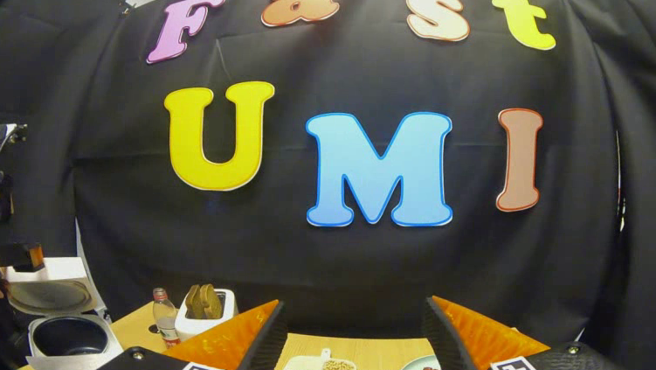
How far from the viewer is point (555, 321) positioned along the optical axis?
0.529 meters

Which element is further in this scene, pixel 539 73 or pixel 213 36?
pixel 213 36

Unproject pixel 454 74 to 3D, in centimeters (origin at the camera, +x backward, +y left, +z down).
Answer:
(-63.4, -33.0, -33.4)

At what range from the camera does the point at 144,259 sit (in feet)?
2.290

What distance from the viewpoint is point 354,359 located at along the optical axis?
1.792ft

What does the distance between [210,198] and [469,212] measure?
0.674 meters

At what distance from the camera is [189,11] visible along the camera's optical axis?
2.291 ft

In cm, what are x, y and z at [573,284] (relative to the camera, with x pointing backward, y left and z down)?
(-51.8, -69.5, 33.0)

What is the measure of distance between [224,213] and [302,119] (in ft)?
1.116

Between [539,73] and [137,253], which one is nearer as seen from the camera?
[539,73]

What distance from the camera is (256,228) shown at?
27.22 inches

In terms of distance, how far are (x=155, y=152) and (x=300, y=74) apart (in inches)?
19.21

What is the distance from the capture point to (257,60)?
2.258ft

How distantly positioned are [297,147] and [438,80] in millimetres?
415

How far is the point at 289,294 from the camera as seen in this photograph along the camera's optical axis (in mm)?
688

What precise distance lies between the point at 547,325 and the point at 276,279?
2.725 ft

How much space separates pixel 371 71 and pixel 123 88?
764mm

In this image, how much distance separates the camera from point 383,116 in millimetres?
659

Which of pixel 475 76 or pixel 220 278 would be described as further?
pixel 220 278

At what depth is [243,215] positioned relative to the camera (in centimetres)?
69.4

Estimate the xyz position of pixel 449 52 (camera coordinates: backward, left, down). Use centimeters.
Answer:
(-63.4, -32.5, -41.6)
